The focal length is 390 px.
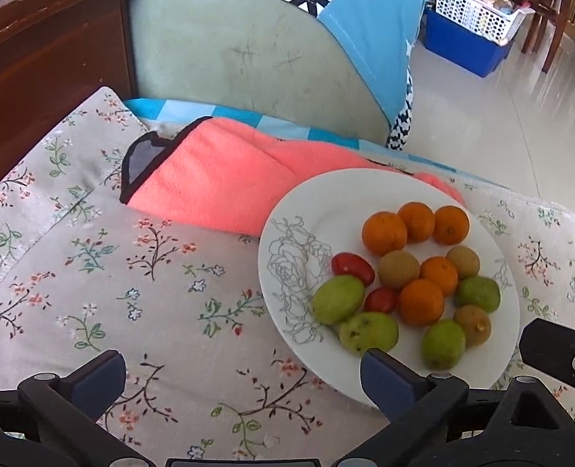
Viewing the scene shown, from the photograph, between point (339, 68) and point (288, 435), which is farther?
point (339, 68)

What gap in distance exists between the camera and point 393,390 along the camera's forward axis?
109 millimetres

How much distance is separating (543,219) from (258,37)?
36.0 cm

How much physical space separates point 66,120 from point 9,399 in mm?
322

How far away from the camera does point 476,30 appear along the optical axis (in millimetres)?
1356

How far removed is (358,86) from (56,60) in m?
0.30

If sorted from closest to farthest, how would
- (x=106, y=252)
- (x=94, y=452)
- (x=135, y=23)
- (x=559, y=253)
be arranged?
(x=94, y=452), (x=106, y=252), (x=559, y=253), (x=135, y=23)

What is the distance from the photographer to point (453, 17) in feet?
4.61

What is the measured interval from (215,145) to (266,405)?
20.8cm

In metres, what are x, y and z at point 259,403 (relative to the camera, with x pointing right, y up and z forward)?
(-0.015, -0.098, 0.209)

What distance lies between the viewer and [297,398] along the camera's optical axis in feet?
0.70

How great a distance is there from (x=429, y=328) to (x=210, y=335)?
0.14 meters

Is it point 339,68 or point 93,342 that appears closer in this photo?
point 93,342

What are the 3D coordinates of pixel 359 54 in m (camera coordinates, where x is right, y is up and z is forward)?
(0.073, 0.175, 0.350)

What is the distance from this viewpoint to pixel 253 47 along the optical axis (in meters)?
0.38

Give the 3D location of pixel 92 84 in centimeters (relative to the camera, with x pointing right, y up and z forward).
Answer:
(-20.2, 16.3, 35.7)

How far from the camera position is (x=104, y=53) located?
1.170ft

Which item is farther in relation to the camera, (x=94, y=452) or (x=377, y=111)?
(x=377, y=111)

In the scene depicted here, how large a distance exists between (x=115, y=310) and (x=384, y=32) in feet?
1.10

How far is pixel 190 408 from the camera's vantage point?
20.2 centimetres

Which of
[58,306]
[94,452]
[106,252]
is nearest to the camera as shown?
[94,452]

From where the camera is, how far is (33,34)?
247 mm

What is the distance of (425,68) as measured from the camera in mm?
1431
